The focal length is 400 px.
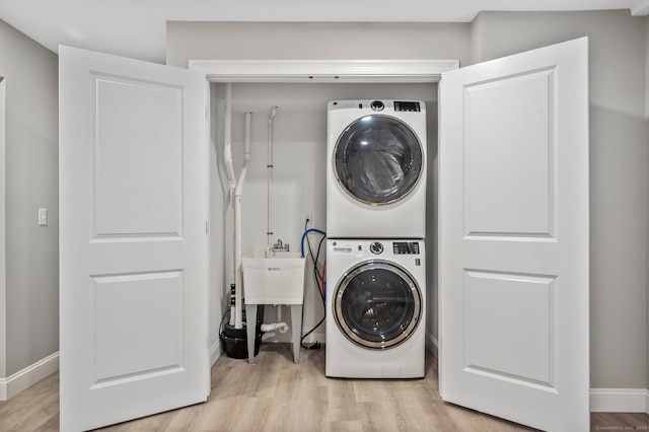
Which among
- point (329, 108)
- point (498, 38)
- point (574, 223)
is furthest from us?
point (329, 108)

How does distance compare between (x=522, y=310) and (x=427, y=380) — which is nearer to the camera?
(x=522, y=310)

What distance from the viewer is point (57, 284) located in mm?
2873

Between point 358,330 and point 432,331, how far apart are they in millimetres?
878

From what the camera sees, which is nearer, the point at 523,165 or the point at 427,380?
the point at 523,165

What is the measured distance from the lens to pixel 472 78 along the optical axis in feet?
7.29

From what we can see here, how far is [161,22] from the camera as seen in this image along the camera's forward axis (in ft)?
8.16

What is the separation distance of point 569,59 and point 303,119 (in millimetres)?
1968

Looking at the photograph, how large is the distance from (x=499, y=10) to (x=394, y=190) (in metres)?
1.21

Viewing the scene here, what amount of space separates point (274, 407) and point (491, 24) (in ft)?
8.35

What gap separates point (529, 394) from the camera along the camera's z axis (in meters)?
2.07

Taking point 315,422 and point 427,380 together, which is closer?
point 315,422

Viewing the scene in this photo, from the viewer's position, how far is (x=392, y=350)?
2.67m

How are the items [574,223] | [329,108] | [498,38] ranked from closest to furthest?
1. [574,223]
2. [498,38]
3. [329,108]

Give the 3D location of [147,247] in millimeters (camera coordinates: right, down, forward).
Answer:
(-946, 171, 2146)

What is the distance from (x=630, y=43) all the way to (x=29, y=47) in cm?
368

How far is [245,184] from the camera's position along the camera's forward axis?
3.39 metres

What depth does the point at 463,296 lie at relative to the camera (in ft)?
7.44

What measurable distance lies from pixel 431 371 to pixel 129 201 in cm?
227

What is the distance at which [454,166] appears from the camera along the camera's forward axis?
2.28m

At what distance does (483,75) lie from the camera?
219 cm

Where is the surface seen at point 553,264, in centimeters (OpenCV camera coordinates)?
(115, 24, 201)

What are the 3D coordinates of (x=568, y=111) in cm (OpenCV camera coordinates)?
(120, -52, 197)
